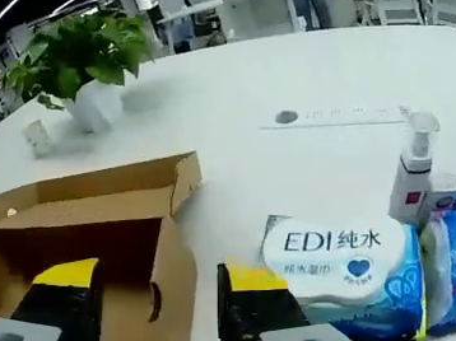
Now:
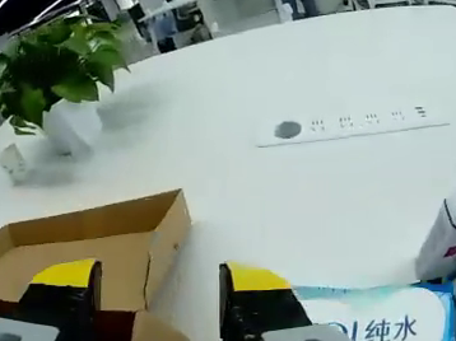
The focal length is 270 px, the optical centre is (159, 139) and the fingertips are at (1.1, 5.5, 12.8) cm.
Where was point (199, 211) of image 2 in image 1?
[208, 173]
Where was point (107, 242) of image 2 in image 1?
[128, 194]
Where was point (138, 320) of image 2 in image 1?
[163, 225]
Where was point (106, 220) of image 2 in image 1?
[129, 177]
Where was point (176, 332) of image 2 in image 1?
[189, 253]
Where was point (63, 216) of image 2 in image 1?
[89, 174]
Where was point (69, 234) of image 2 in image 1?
[92, 190]
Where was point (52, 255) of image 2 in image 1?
[74, 209]
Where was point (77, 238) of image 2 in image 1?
[99, 194]
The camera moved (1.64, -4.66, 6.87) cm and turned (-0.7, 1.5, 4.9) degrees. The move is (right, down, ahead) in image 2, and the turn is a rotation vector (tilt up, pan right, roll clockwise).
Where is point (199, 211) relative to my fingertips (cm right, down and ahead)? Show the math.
Same point in image 1: (208, 173)
Lens distortion: small
Corrected for the turn = (208, 173) rotated by (0.7, -1.5, -4.9) degrees = (203, 166)
Disparity in y = 166 - 211 = -45 px
Pixels from centre = 166 - 139 = 27 px
Depth = (focal length * move down - pixels from centre * move ahead) / disparity = (270 * (-4.66) - 27 * 6.87) / (-45) = (-1258.2 - 185.49) / (-45) = -1443.69 / (-45) = 32.1 cm
Right of the camera ~ 4.9 cm
Down from the camera ~ 8.8 cm
From the fingertips = (right, down, depth) - fingertips = (4.9, 8.8, 32.1) - (1.1, 5.5, 12.8) = (3.8, 3.3, 19.3) cm
Between the fingers? no
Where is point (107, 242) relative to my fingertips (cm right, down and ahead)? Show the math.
Same point in image 1: (128, 194)
Lens distortion: too large to triangulate
Estimated depth ~ 30.7 cm
Right of the camera ~ -6.3 cm
Down from the camera ~ 12.6 cm
From the fingertips = (right, down, depth) - fingertips = (-6.3, 12.6, 30.7) - (1.1, 5.5, 12.8) = (-7.4, 7.1, 17.9) cm
Between the fingers? no
